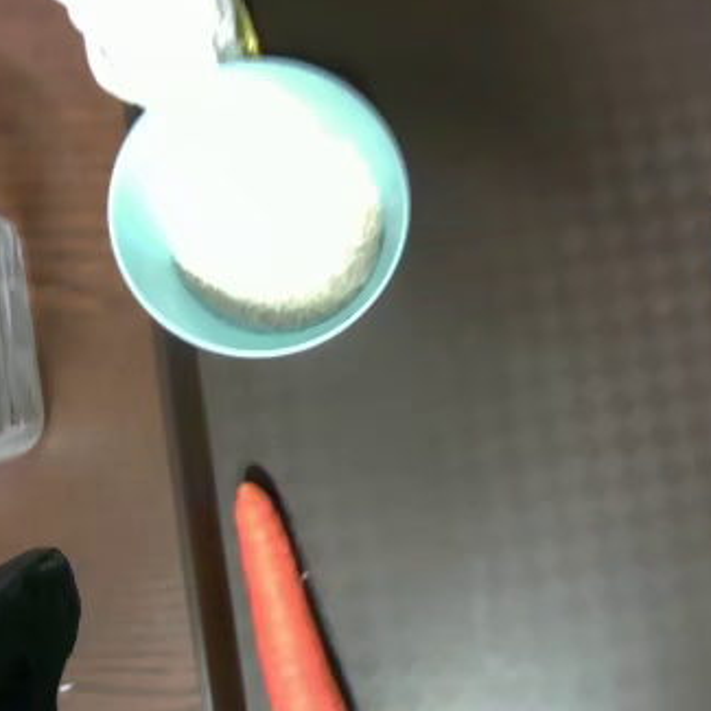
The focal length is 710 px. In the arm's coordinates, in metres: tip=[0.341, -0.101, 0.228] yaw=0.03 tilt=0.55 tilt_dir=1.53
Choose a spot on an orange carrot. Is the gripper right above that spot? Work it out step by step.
Orange carrot: at (302, 685)
Spot straight below the gripper: (393, 458)
Error right in the image ≈ -0.037 m
Error up in the image ≈ -0.093 m
Image right, in the arm's axes = (cos(yaw), sin(yaw)) = (cos(0.03), sin(0.03)) = (1.000, 0.030)
Image up, in the arm's axes = (-sin(yaw), cos(yaw)) = (-0.030, 1.000)
Move = error right · image right + error up · image up = -0.037 · (1.000, 0.030) + (-0.093) · (-0.030, 1.000) = (-0.034, -0.094) m
Goal = tip + move = (0.341, -0.101) + (-0.034, -0.094) = (0.307, -0.195) m
Length of the move = √((-0.034)² + (-0.094)²) = 0.100 m
Lined up (within 0.02 m)? 0.100 ≥ 0.02, so no
